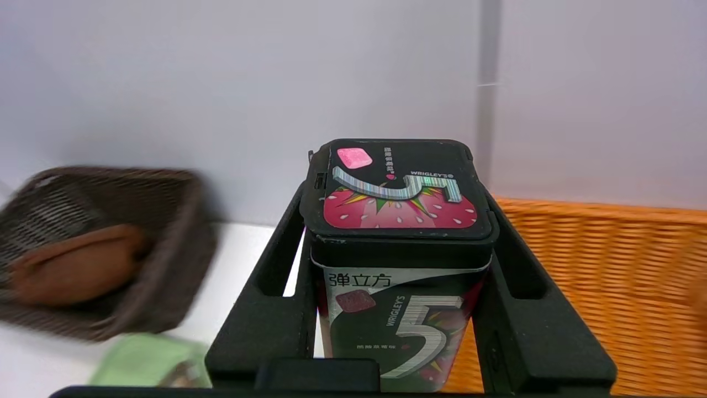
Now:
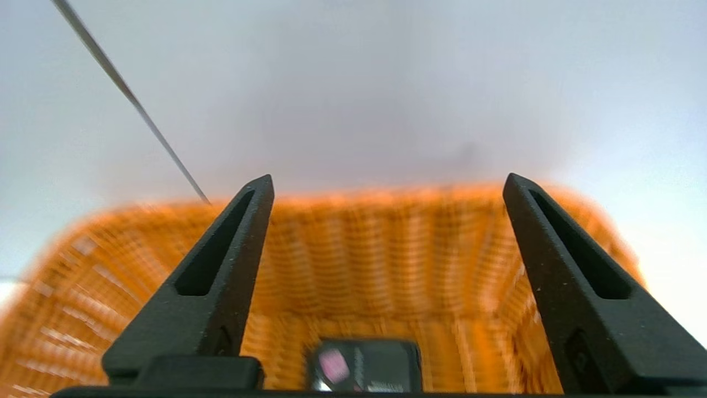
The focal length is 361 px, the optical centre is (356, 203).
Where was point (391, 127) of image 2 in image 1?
[642, 165]
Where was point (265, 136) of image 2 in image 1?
[550, 162]
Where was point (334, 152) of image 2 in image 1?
[591, 176]
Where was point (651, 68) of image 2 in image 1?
out of view
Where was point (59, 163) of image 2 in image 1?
hidden
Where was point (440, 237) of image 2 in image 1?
[653, 240]
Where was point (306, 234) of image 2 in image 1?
[549, 225]
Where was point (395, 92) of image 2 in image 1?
[658, 146]
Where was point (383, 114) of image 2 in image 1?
[641, 157]
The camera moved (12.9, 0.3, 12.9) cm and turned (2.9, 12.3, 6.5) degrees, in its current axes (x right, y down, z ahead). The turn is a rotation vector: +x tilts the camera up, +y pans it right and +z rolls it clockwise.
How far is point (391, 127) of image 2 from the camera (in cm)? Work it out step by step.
Match in image 1: (642, 165)
Lens distortion: small
Corrected for the turn = (642, 165) rotated by (-2.9, -12.3, -6.5) degrees = (528, 163)
Parallax in x = 528 - 391 = 137 px
Pixels from centre = 528 - 356 = 172 px
Depth = (focal length × move right - pixels from centre × move ahead) / parallax = (361 × 12.9 - 172 × 12.9) / 137 = (4656.9 - 2218.8) / 137 = 2438.1 / 137 = 17.8 cm
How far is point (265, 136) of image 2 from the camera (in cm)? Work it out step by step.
Match in image 1: (550, 162)
Lens distortion: small
Corrected for the turn = (550, 162) rotated by (-2.9, -12.3, -6.5) degrees = (454, 167)
Parallax in x = 454 - 265 = 189 px
Pixels from centre = 454 - 356 = 98 px
Depth = (focal length × move right - pixels from centre × move ahead) / parallax = (361 × 12.9 - 98 × 12.9) / 189 = (4656.9 - 1264.2) / 189 = 3392.7 / 189 = 18.0 cm
